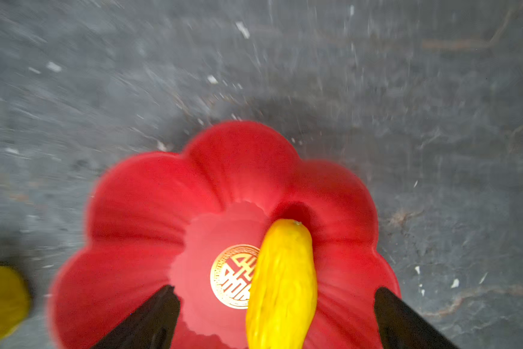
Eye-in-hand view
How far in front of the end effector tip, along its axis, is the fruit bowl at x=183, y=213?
It's 3.5 inches.

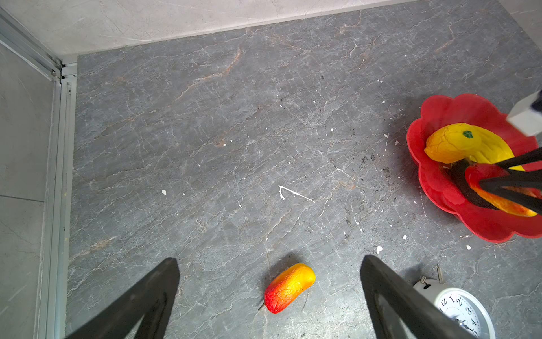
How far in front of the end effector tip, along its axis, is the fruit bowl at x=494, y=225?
It's 6.7 inches.

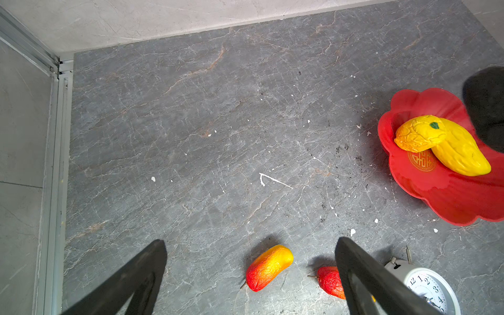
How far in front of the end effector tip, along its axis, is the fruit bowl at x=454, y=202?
It's 7.3 inches.

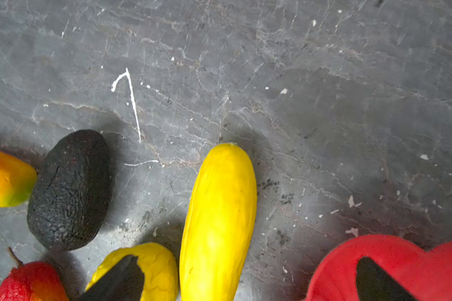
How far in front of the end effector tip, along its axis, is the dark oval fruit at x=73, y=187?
It's 3.4 inches.

